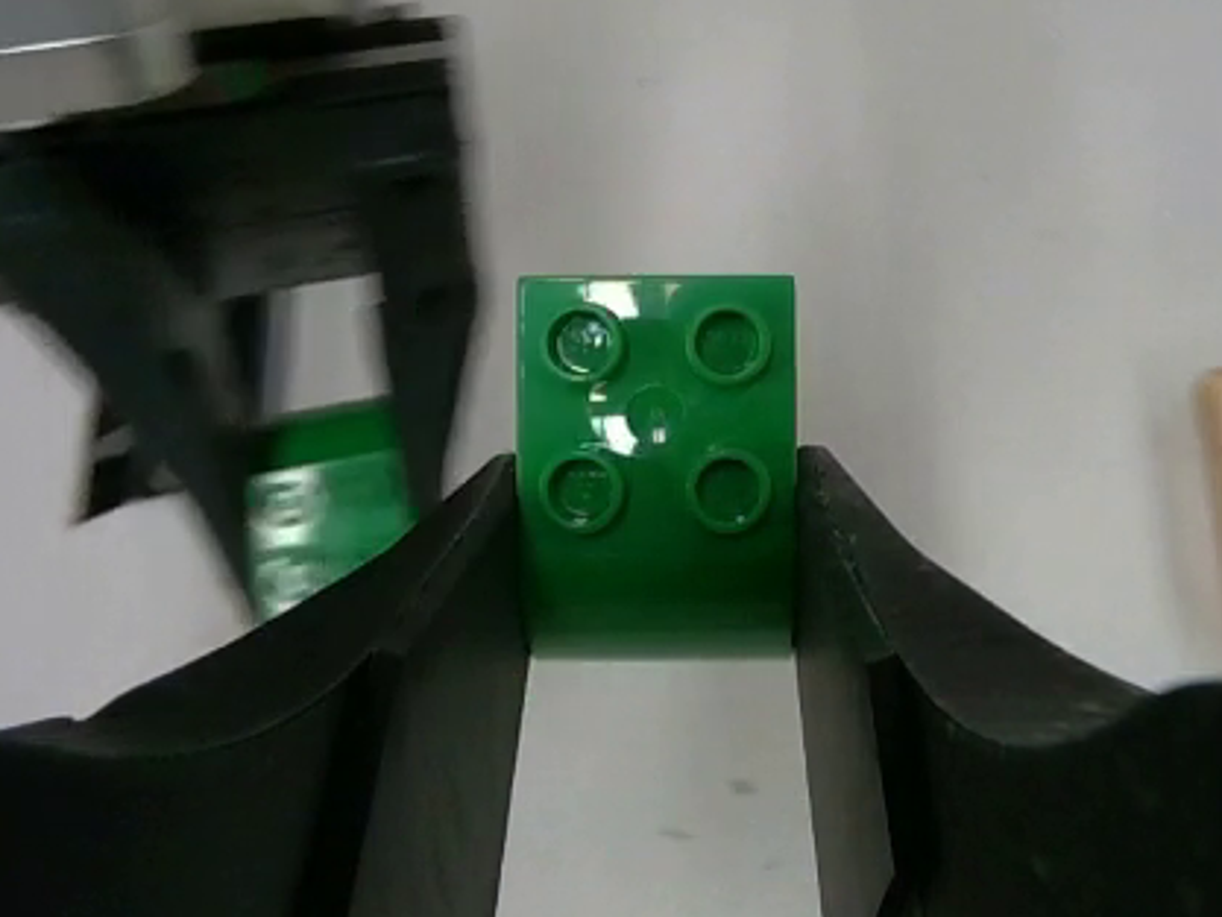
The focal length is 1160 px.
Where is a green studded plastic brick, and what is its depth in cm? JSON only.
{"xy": [657, 379], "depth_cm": 13.2}
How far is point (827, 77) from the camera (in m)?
0.459
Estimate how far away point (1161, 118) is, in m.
0.393
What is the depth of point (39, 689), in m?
0.517
